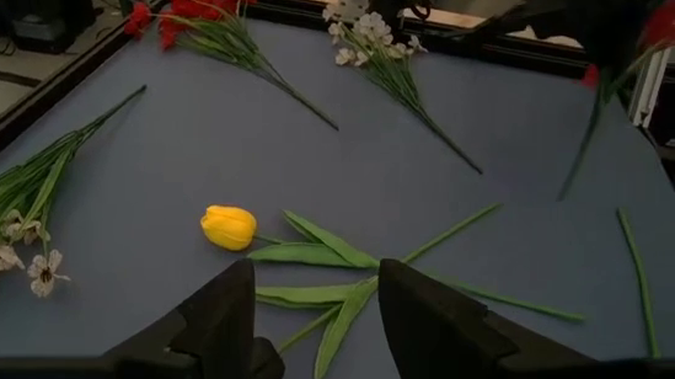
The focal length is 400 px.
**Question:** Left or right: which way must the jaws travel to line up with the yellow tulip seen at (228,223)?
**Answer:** left

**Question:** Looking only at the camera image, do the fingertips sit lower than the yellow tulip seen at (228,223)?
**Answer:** yep

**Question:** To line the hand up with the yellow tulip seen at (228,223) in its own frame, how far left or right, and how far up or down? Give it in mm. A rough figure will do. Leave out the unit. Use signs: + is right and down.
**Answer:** [-57, 67]

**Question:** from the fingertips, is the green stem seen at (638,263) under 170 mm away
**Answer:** nope

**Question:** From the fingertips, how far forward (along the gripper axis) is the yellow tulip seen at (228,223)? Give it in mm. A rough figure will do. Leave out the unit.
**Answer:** 208

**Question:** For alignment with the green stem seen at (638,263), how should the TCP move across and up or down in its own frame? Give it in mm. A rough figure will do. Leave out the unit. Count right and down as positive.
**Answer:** [321, 117]

